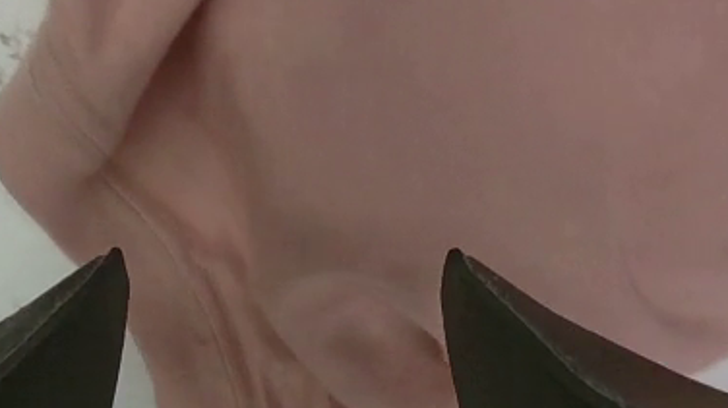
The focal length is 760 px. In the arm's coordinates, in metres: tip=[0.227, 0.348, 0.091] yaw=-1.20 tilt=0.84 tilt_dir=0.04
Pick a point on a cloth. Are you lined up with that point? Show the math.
Cloth: pixel (552, 6)
Where the gripper would land, going straight down: (197, 229)
Gap right in the image: about 0.082 m
Gap up in the image: about 0.060 m
Image right, in the arm's axes = (cos(yaw), sin(yaw)) = (cos(-1.20), sin(-1.20)) = (0.362, -0.932)
Image up, in the arm's axes = (-sin(yaw), cos(yaw)) = (0.932, 0.362)
Move = gap right * image right + gap up * image up = 0.082 * (0.362, -0.932) + 0.060 * (0.932, 0.362) = (0.086, -0.055) m
New position = tip + move = (0.227, 0.348) + (0.086, -0.055) = (0.313, 0.293) m
Distance to move = sqrt(0.086^2 + (-0.055)^2) = 0.102 m
Lined up (within 0.02 m)? 0.102 >= 0.02, so no
